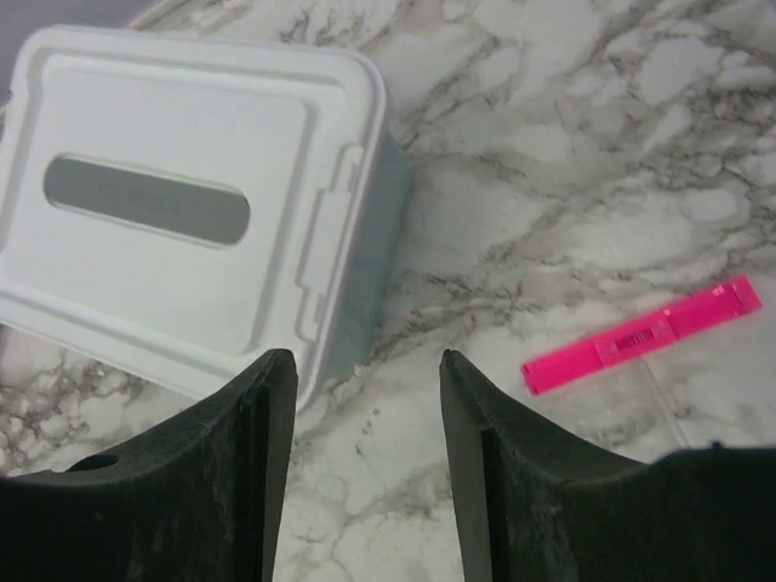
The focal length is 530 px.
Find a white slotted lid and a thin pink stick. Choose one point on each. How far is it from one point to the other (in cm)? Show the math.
White slotted lid: pixel (178, 201), depth ≈ 31.8 cm
Thin pink stick: pixel (644, 334), depth ≈ 35.9 cm
Offset in the image plane ≈ 31.4 cm
Depth offset = 35.9 - 31.8 = 4.1 cm
Total distance = sqrt(offset in the image plane^2 + depth offset^2) = sqrt(31.4^2 + 4.1^2) = 31.7 cm
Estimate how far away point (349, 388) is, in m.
0.439
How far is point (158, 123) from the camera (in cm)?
32.7
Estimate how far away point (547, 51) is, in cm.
40.6
